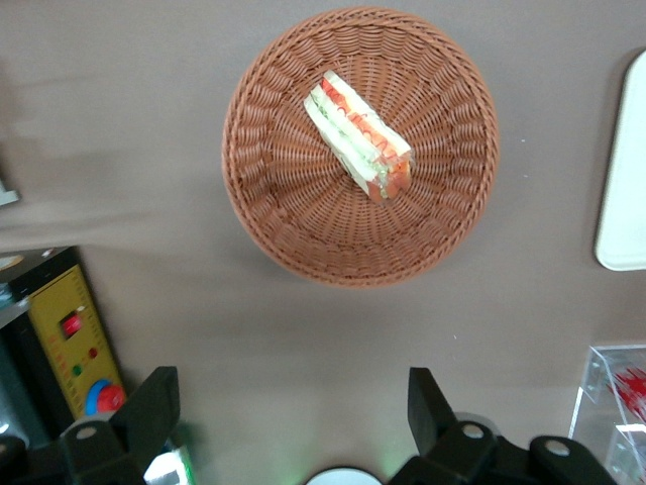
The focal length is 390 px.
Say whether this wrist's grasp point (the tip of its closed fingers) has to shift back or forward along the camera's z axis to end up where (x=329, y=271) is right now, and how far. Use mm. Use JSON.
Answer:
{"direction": "forward", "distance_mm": 304}

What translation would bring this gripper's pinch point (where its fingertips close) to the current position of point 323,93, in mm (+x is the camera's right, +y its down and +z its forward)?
(10, -213, 244)

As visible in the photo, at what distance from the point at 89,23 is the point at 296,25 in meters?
0.236

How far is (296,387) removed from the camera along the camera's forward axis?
1.933ft

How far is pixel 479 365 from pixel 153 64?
1.900ft

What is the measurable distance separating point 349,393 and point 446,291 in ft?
0.704

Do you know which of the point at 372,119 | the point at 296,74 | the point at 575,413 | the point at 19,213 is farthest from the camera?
the point at 575,413

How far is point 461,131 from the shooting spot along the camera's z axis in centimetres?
43.2

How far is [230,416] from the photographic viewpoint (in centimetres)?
61.1

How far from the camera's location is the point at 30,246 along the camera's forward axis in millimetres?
512

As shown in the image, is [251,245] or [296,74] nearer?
[296,74]

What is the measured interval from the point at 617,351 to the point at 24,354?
2.465 ft

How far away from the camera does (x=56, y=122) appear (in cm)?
45.9

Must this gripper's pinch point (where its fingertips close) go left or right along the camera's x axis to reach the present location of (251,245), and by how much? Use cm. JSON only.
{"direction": "left", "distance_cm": 8.4}

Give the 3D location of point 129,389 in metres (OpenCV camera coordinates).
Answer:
(-0.299, 0.216, 0.593)

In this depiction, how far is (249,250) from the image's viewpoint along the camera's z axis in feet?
1.681

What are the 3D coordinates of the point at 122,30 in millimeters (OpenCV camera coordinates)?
(-222, -237, 424)

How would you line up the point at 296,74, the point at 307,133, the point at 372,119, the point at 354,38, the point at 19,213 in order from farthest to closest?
the point at 19,213 > the point at 307,133 > the point at 296,74 > the point at 354,38 > the point at 372,119

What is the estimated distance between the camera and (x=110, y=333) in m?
0.560

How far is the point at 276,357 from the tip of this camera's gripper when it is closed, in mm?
425

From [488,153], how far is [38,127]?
51.4 cm

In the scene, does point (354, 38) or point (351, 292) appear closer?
point (354, 38)

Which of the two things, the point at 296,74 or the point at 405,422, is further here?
the point at 405,422

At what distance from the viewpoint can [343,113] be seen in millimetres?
378

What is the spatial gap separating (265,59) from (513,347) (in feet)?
1.629

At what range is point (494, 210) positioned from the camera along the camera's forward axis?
490mm

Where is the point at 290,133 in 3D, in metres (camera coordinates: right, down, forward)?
(-0.041, -0.132, 0.452)
